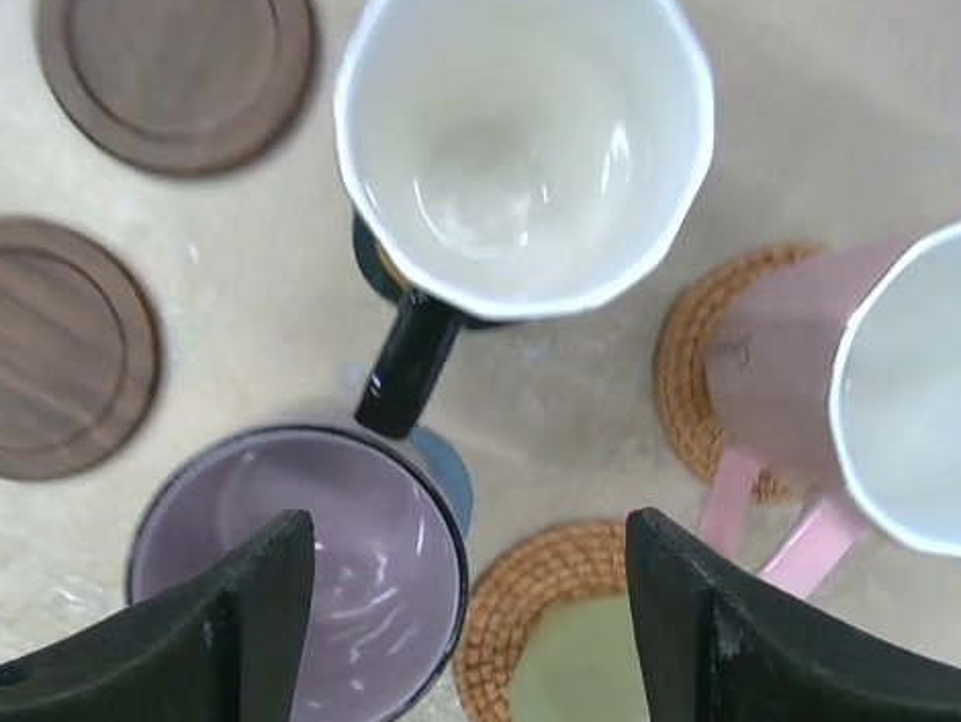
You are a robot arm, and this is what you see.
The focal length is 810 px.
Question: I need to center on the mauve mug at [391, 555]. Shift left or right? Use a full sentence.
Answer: In the photo, the mauve mug at [391, 555] is found to the left of the gripper.

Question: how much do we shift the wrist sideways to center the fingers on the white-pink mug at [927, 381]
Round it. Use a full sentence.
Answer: The sideways correction needed to align the end effector with the white-pink mug at [927, 381] is 15 centimeters to the right.

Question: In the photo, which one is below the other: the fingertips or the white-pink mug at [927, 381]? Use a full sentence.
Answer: The fingertips appear below the white-pink mug at [927, 381] in the photo.

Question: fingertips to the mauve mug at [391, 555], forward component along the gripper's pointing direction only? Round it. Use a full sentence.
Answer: The approach depth from the fingertips to the mauve mug at [391, 555] is about 7 centimeters.

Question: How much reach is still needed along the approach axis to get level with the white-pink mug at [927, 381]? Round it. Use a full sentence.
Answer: The axial distance from the jaws to the white-pink mug at [927, 381] is 10 centimeters.

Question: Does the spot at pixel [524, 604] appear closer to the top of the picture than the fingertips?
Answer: No.

